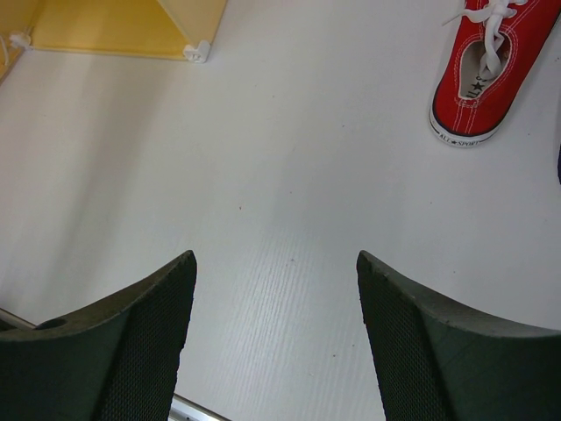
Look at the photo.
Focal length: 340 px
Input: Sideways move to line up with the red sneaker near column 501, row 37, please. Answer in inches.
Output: 7.6 inches right
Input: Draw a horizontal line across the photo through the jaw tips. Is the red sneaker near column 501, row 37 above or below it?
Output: above
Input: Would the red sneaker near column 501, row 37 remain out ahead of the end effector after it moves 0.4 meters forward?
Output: no
